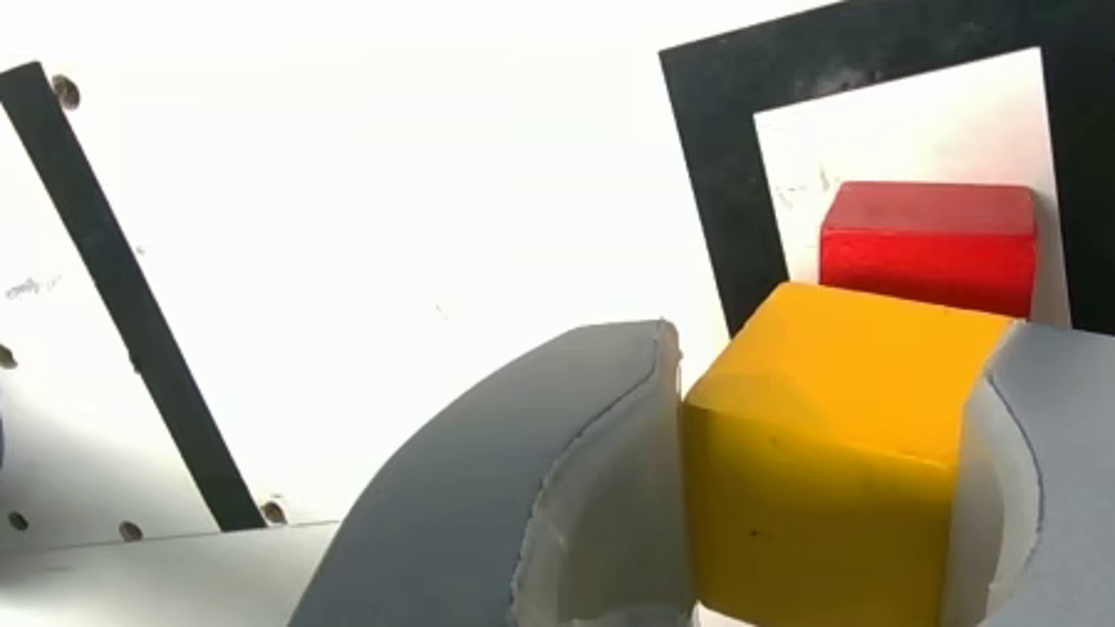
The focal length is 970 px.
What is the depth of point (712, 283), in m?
0.238
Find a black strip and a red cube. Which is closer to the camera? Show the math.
Black strip: pixel (120, 281), depth ≈ 28.8 cm
Red cube: pixel (930, 241), depth ≈ 18.1 cm
Depths: 18.1 < 28.8
Closer: red cube
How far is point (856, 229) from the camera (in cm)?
18.5
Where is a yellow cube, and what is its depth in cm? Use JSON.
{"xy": [831, 464], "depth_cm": 11.4}
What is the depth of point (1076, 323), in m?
0.219
